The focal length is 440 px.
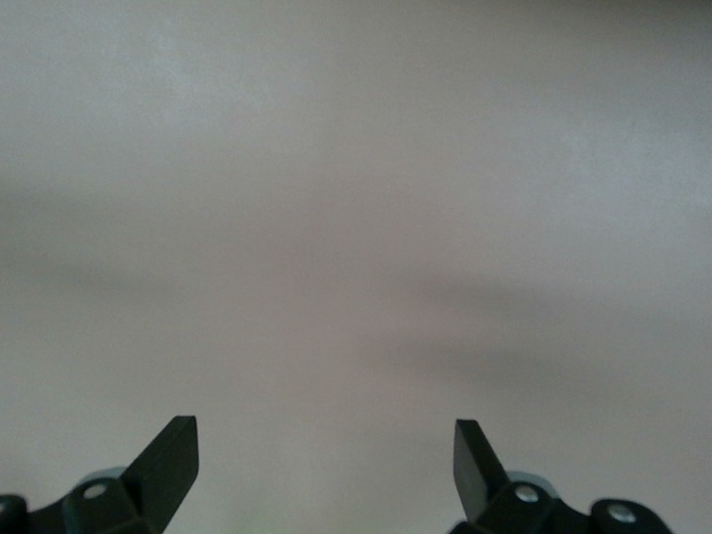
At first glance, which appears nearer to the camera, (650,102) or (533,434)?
(650,102)

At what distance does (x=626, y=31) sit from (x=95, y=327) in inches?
28.59

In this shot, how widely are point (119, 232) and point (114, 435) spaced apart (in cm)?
28.3

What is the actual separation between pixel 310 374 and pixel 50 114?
43.6cm

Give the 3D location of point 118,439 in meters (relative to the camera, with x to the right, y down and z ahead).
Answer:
(-0.325, 0.235, 0.597)

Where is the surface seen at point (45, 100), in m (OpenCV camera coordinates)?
(-0.353, -0.189, 0.499)

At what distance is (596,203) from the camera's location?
1.741 feet

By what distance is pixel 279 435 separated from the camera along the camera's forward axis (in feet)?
1.96

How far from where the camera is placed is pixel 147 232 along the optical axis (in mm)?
534

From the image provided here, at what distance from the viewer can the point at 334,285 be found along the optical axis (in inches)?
21.70

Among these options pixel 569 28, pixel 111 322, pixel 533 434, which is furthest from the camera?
pixel 533 434

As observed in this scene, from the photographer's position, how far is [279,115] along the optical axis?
1.656 ft

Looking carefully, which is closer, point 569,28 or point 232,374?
point 569,28

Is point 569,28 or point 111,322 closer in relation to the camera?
point 569,28

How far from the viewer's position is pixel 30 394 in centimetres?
58.1

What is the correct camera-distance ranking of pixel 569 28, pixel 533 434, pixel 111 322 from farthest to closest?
pixel 533 434 → pixel 111 322 → pixel 569 28

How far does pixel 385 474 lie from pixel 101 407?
1.304 feet

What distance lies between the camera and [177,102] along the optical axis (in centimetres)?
50.0

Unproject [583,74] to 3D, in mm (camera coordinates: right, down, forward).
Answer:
(260, -220, 497)

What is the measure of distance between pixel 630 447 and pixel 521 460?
15.4 centimetres

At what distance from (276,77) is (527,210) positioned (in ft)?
1.09

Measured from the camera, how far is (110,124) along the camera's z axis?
50.5 centimetres

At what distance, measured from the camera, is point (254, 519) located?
629 mm
